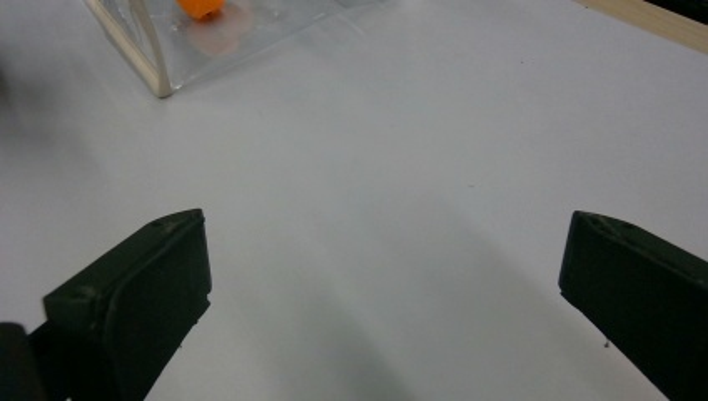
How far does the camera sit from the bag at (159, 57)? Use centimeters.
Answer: Approx. 23.8 cm.
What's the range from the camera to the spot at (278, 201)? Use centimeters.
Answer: Approx. 20.8 cm.
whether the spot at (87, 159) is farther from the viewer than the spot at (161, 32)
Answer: No.
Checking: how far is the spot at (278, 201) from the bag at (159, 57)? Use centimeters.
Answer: Approx. 13.1 cm.
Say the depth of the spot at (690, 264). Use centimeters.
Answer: Approx. 6.4 cm.
